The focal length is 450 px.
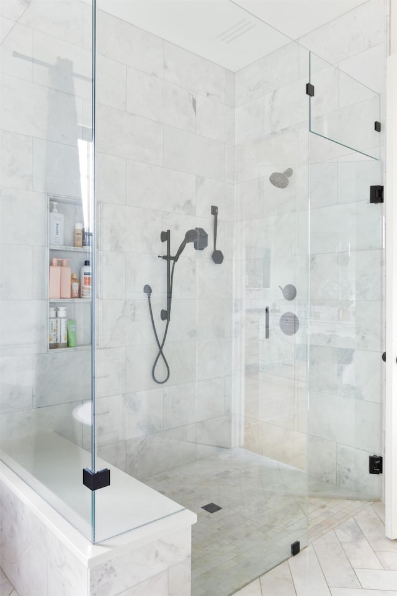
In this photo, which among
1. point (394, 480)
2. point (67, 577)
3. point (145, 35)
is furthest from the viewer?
point (394, 480)

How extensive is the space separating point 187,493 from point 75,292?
30.8 inches

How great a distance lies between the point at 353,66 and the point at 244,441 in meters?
2.13

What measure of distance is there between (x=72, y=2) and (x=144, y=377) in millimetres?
1225

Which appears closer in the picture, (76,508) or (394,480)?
(76,508)

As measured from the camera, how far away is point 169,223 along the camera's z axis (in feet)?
4.85

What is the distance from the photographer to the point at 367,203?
7.96 feet

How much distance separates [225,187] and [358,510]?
1.85 m

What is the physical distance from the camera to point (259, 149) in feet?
5.49

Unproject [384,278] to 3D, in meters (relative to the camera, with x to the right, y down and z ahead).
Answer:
(1.00, -0.11, 2.41)

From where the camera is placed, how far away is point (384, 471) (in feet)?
7.64

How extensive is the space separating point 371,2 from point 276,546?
2735 mm

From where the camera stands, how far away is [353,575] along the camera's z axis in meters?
1.80

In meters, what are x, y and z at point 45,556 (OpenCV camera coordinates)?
(-0.50, 0.85, 1.47)

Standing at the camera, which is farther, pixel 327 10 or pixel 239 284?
pixel 327 10

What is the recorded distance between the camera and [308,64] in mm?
1812

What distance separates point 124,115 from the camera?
1543mm

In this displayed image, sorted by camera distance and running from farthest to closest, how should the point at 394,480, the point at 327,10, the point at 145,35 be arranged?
the point at 327,10
the point at 394,480
the point at 145,35

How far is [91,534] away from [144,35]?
1.65 meters

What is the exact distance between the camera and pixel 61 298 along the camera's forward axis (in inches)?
58.8

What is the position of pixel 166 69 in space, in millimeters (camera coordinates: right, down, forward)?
(-109, -775, 1519)

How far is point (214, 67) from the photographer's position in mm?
1611

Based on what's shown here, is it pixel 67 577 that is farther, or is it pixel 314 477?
pixel 314 477
